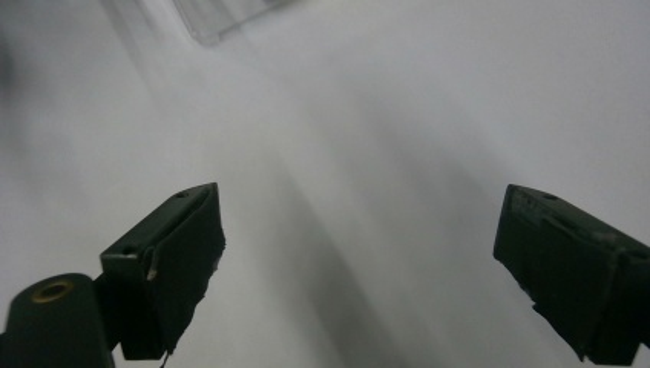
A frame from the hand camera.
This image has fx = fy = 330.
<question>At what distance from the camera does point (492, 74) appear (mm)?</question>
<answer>Approximately 190 millimeters</answer>
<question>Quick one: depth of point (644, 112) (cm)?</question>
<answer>Approximately 17.8 centimeters</answer>
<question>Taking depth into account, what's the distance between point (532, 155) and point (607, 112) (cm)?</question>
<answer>Approximately 5.2 centimeters</answer>
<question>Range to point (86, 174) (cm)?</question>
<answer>Approximately 17.5 centimeters</answer>
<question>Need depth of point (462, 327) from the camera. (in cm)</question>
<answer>Approximately 14.5 centimeters</answer>
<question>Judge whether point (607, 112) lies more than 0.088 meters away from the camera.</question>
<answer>Yep</answer>
